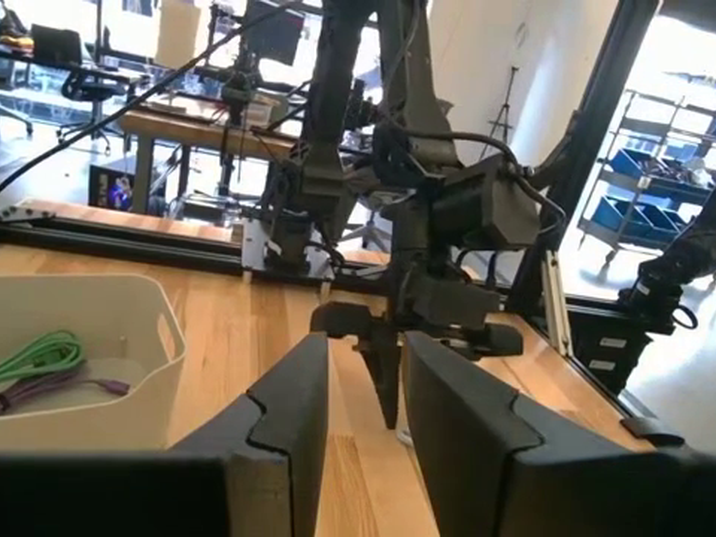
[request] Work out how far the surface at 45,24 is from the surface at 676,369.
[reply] 472 cm
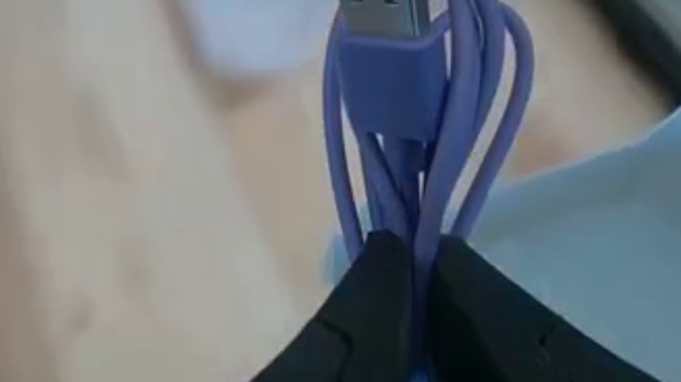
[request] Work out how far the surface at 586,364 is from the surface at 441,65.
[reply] 5 cm
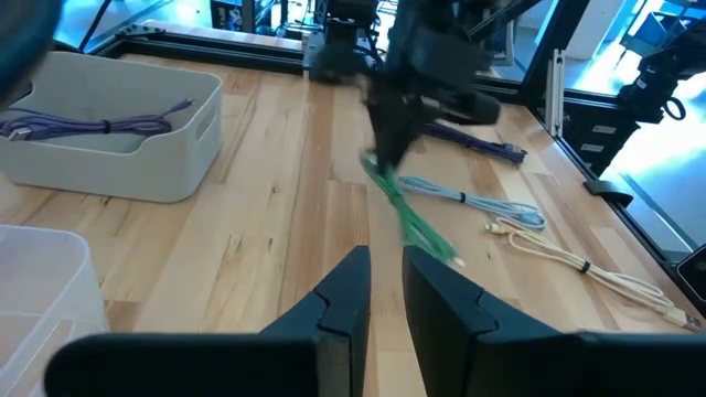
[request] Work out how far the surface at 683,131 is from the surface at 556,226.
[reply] 357 cm
